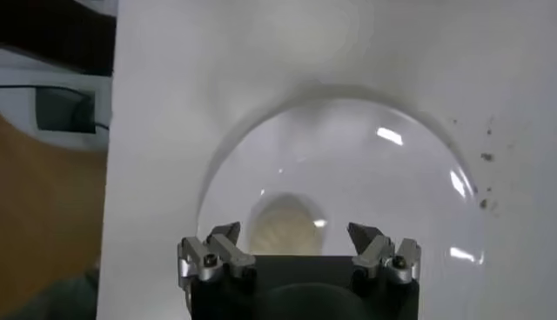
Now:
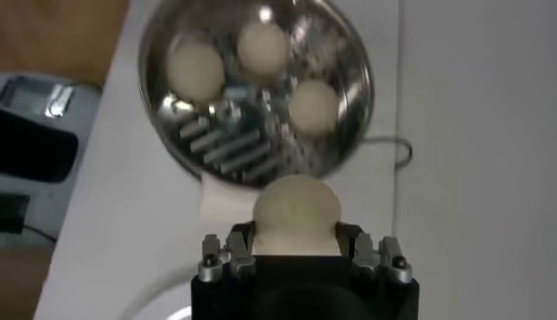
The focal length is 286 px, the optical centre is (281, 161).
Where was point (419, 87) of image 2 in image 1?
out of view
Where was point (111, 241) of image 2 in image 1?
[183, 63]
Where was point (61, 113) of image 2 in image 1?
out of view
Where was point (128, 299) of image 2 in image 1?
[218, 140]
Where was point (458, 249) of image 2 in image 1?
out of view
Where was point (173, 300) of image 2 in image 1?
[282, 135]
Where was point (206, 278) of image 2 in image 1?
on the gripper
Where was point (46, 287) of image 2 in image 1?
[114, 126]
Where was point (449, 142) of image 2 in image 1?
out of view
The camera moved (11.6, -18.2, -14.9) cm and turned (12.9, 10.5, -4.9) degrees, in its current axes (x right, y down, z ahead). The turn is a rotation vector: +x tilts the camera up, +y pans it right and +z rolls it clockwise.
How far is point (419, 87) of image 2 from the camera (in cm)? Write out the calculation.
In image 1: out of view, so can't triangulate
Estimated depth ≈ 63.9 cm
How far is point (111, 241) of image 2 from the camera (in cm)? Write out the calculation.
In image 1: (183, 63)
Lens distortion: small
Without the rotation = (183, 63) rotated by (-12.9, -10.5, 4.9) degrees = (134, 116)
Disparity in y = 116 − 241 = -125 px
Pixels from centre = 116 − 161 = -45 px
Depth = (focal length × move down − pixels from centre × move ahead) ÷ disparity = (286 × (-18.2) − (-45) × (-14.9)) ÷ (-125) = (-5205.2 − 670.5) ÷ (-125) = -5875.7 ÷ (-125) = 47.0 cm
